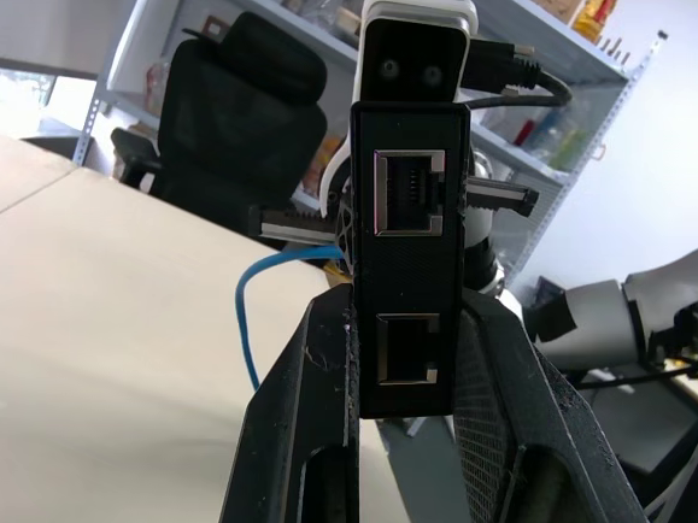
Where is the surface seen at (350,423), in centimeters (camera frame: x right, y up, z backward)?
(0.0, -2.1, -6.2)

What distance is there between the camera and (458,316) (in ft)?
0.304

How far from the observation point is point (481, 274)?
0.313 m

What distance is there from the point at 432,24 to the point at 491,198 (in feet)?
0.181

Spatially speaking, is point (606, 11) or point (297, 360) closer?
point (297, 360)

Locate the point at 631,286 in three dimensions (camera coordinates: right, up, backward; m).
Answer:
(0.204, -0.018, -0.338)

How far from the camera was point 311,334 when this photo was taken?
80 millimetres

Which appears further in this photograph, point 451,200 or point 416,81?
point 416,81

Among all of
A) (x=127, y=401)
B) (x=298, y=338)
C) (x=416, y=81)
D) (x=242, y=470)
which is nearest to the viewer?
(x=242, y=470)

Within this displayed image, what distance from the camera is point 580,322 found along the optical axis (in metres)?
0.340

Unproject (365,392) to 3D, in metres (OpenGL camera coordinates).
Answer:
(0.003, -0.026, -0.095)

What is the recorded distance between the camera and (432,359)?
3.70 inches

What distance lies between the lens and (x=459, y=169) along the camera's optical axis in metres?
0.092

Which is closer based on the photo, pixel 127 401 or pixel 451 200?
pixel 451 200

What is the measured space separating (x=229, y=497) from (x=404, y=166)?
63mm

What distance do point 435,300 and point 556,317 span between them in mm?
293

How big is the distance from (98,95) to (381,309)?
1455mm

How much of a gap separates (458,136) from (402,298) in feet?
0.109

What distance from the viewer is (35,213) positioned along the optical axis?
476 mm

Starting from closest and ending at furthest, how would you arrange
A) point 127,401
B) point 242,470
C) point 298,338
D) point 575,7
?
1. point 242,470
2. point 298,338
3. point 127,401
4. point 575,7

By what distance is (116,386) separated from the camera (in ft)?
1.028

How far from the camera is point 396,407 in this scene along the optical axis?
0.097 m
